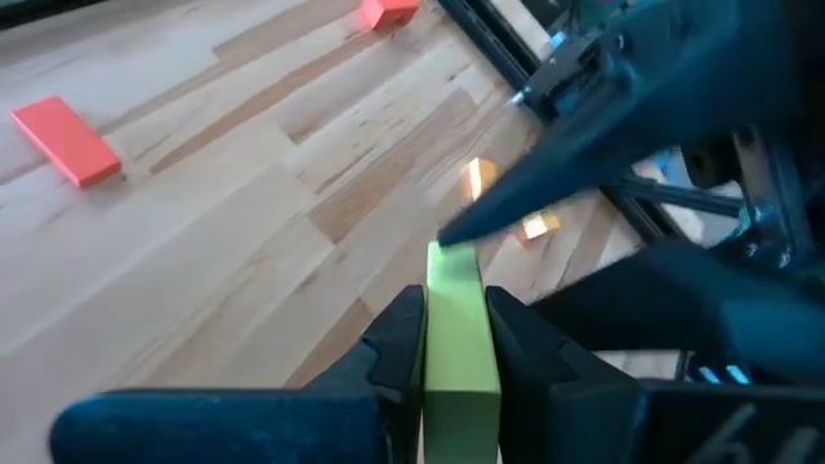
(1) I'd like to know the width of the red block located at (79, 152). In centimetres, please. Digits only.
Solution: 3.2
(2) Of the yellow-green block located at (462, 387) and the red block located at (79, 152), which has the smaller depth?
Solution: yellow-green block
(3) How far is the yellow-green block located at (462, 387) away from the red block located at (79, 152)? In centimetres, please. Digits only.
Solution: 33.0
